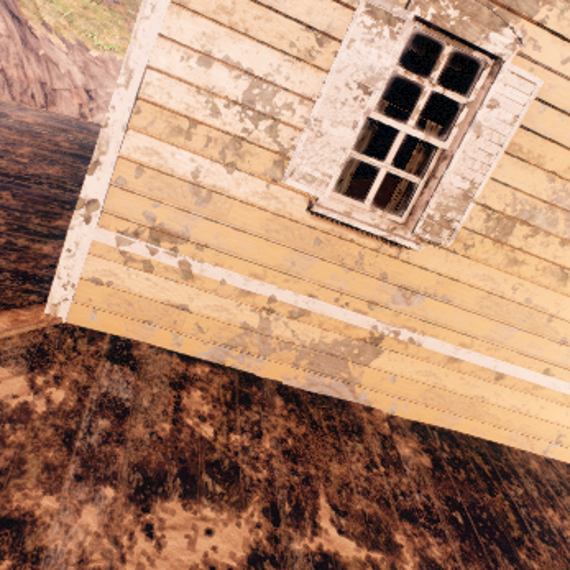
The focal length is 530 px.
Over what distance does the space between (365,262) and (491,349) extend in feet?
5.04

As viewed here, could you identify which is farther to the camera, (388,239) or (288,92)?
(388,239)

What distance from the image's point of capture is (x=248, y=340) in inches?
173

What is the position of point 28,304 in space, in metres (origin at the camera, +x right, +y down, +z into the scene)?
(-2.03, 0.14, 4.06)

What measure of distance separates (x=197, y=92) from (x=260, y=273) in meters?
1.45

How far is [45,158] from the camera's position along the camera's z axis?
7.53 metres

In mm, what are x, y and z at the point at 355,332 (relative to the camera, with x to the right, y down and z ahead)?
(584, 384, 4531)

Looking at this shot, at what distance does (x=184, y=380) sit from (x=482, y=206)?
2.70m

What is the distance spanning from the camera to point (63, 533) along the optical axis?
278cm

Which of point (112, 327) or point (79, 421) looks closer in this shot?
point (79, 421)

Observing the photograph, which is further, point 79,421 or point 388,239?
point 388,239

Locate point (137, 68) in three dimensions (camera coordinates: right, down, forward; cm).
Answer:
(-98, -143, 331)

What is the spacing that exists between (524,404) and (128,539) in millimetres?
3873

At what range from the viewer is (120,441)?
338 cm

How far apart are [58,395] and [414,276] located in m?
2.84

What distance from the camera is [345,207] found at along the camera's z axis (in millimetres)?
3965

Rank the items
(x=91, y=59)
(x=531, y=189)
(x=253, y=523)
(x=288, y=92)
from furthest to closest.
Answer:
(x=91, y=59) > (x=531, y=189) > (x=288, y=92) > (x=253, y=523)

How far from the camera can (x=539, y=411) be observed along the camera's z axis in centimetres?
528

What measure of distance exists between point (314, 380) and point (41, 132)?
7.15 metres

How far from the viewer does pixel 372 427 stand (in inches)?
184

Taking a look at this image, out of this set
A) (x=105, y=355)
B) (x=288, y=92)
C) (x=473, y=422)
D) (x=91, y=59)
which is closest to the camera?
(x=288, y=92)

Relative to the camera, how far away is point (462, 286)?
452 centimetres

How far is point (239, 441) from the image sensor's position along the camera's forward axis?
3846mm
